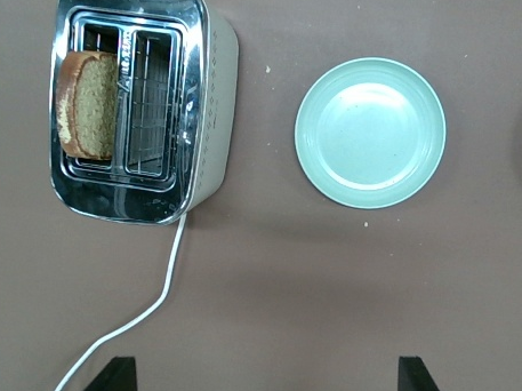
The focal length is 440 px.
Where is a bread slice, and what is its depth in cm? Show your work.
Pixel: (86, 89)
Edge pixels: (86, 52), (86, 158)
Size in pixels = 158 - 52 = 106 px
True size ~ 9.9 cm
Depth = focal length * true size / size in pixels = 440 * 9.9 / 106 = 41.1 cm
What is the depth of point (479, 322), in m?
0.650
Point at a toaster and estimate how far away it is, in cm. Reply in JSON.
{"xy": [173, 45], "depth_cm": 42.2}
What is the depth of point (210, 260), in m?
0.652
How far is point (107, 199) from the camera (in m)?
0.452
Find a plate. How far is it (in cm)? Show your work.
Pixel: (370, 121)
Edge pixels: (298, 157), (441, 109)
Size in pixels = sqrt((441 - 298)**2 + (157 - 109)**2) = 151 px
True size ~ 19.7 cm
Depth = focal length * true size / size in pixels = 440 * 19.7 / 151 = 57.4 cm
